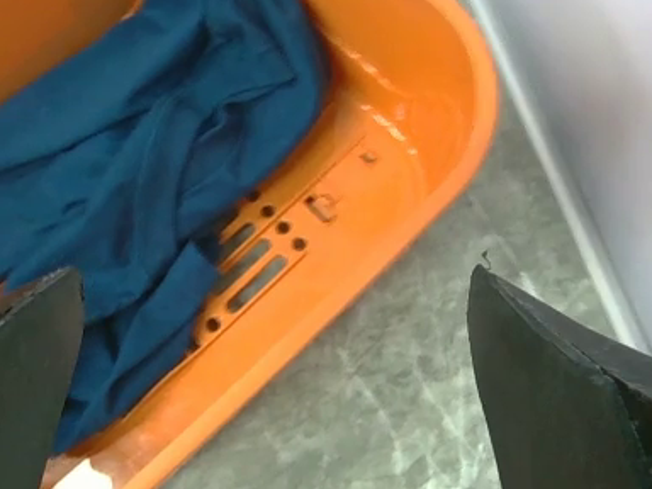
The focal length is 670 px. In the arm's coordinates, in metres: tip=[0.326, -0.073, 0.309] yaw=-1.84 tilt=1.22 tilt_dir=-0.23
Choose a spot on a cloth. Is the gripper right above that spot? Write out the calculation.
Cloth: pixel (106, 172)
Going straight down, the gripper lands at: (344, 387)
Gap right in the image: about -0.136 m
Gap up in the image: about 0.119 m
Image right, in the arm's axes = (cos(yaw), sin(yaw)) = (cos(-1.84), sin(-1.84)) = (-0.266, -0.964)
Image up, in the arm's axes = (-sin(yaw), cos(yaw)) = (0.964, -0.266)
Move = gap right * image right + gap up * image up = -0.136 * (-0.266, -0.964) + 0.119 * (0.964, -0.266) = (0.151, 0.099) m
Target = tip + move = (0.326, -0.073) + (0.151, 0.099) = (0.477, 0.026) m
Distance to move = sqrt(0.151^2 + 0.099^2) = 0.181 m
Lined up (within 0.02 m)? 0.181 >= 0.02, so no
